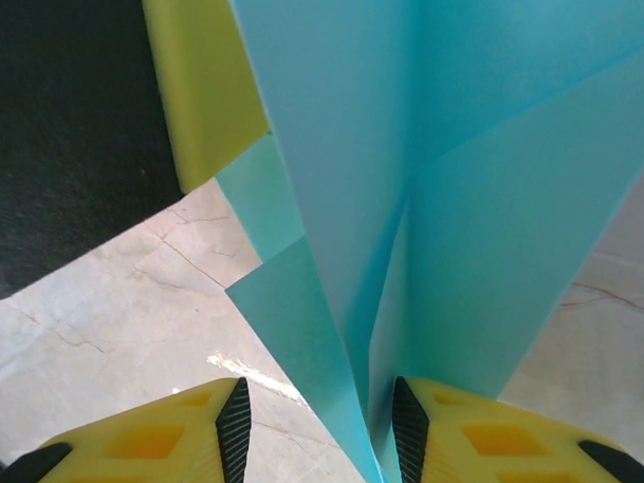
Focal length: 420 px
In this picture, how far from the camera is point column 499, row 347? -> About 9.3 centimetres
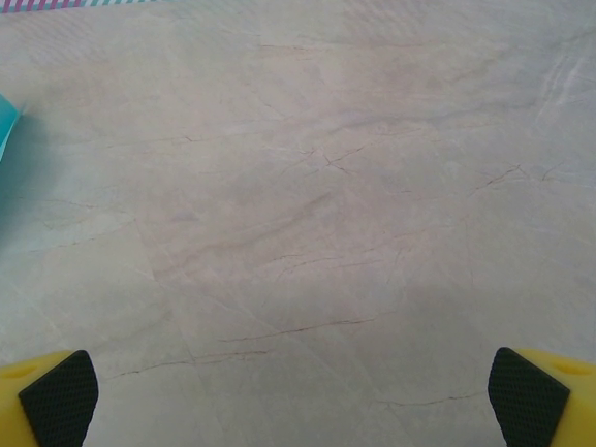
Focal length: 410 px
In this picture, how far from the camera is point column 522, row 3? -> About 31.7 centimetres
